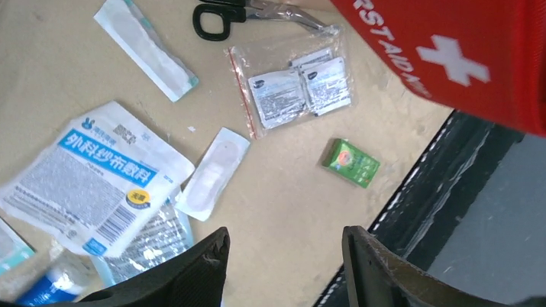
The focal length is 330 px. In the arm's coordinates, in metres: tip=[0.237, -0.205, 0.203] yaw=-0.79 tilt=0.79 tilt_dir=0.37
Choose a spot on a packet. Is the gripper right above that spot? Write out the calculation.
Packet: pixel (96, 185)
Spot straight below the gripper: (228, 181)
Gap right in the picture ~ -0.108 m
Gap up in the picture ~ 0.005 m
Picture right, in the arm's axes = (cos(yaw), sin(yaw)) = (cos(-0.79), sin(-0.79)) = (0.704, -0.710)
Picture up, in the arm's axes = (-sin(yaw), cos(yaw)) = (0.710, 0.704)
Move = gap right * picture right + gap up * picture up = -0.108 * (0.704, -0.710) + 0.005 * (0.710, 0.704) = (-0.072, 0.080) m
Goal = tip + move = (0.237, -0.205) + (-0.072, 0.080) = (0.165, -0.125) m
Distance to move = sqrt((-0.072)**2 + 0.080**2) = 0.108 m
Lined up (within 0.02 m)? 0.108 >= 0.02, so no
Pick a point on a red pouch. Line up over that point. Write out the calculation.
Red pouch: pixel (515, 56)
Spot straight below the gripper: (228, 181)
Gap right in the picture ~ 0.065 m
Gap up in the picture ~ 0.073 m
Picture right, in the arm's axes = (cos(yaw), sin(yaw)) = (cos(-0.79), sin(-0.79)) = (0.704, -0.710)
Picture up, in the arm's axes = (-sin(yaw), cos(yaw)) = (0.710, 0.704)
Move = gap right * picture right + gap up * picture up = 0.065 * (0.704, -0.710) + 0.073 * (0.710, 0.704) = (0.098, 0.005) m
Goal = tip + move = (0.237, -0.205) + (0.098, 0.005) = (0.335, -0.200) m
Distance to move = sqrt(0.098**2 + 0.005**2) = 0.098 m
Lined up to begin with (within 0.02 m)? 0.098 >= 0.02, so no
